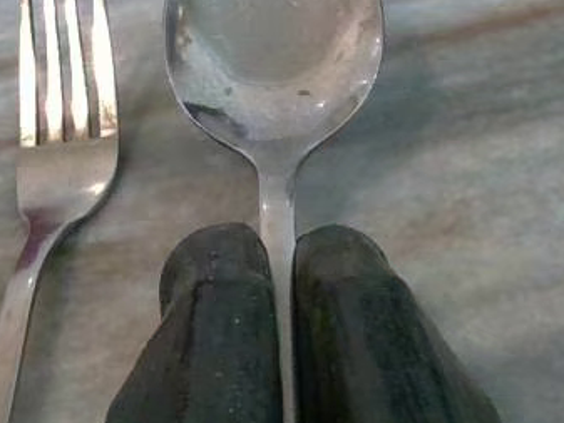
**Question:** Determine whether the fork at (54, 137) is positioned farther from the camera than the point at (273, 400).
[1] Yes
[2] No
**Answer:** [1]

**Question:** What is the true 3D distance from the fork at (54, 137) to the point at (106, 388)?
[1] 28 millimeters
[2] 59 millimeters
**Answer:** [2]

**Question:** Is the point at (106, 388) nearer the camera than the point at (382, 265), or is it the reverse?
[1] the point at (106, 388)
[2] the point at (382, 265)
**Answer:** [2]

